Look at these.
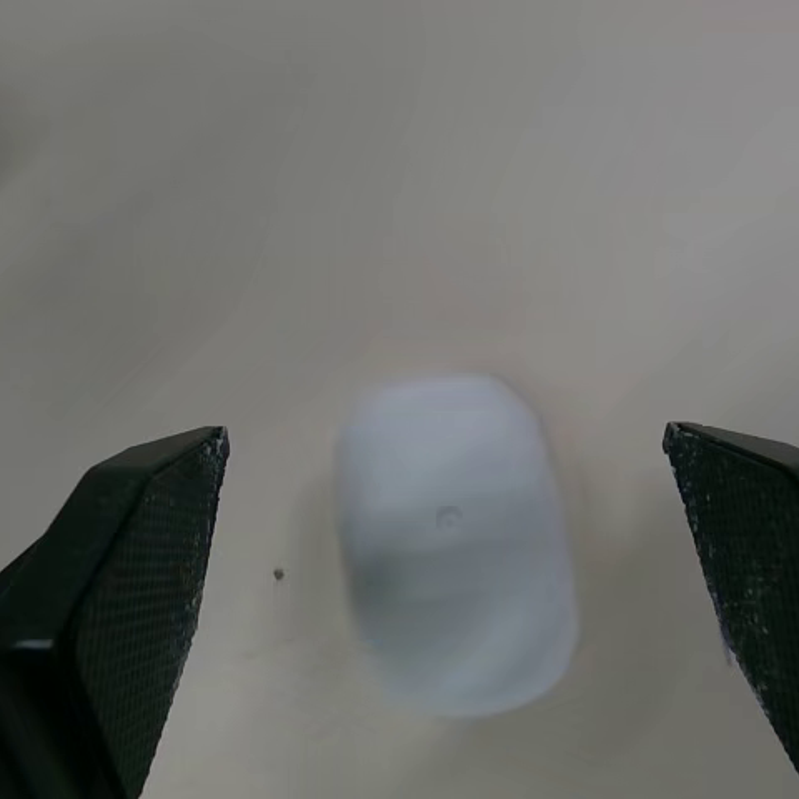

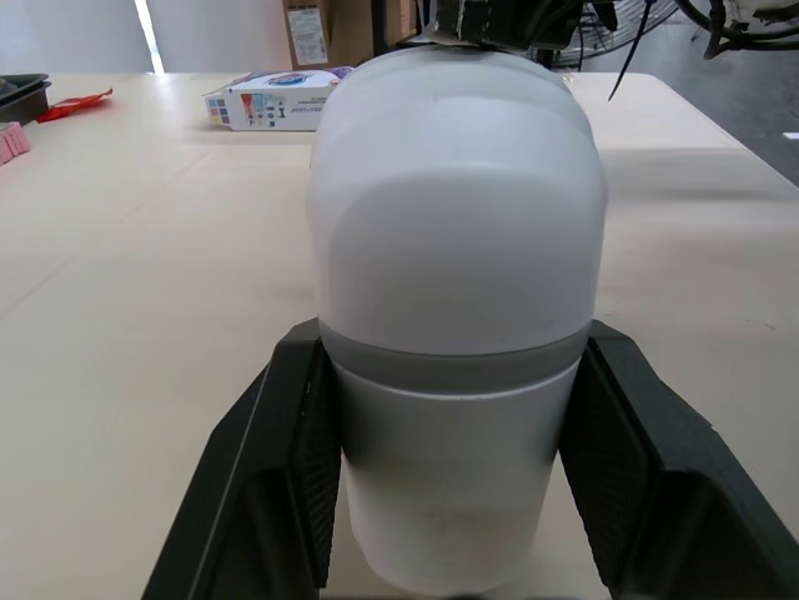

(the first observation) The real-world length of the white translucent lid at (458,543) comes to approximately 62 mm.
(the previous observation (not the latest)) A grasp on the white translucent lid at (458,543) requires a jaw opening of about 39 mm.
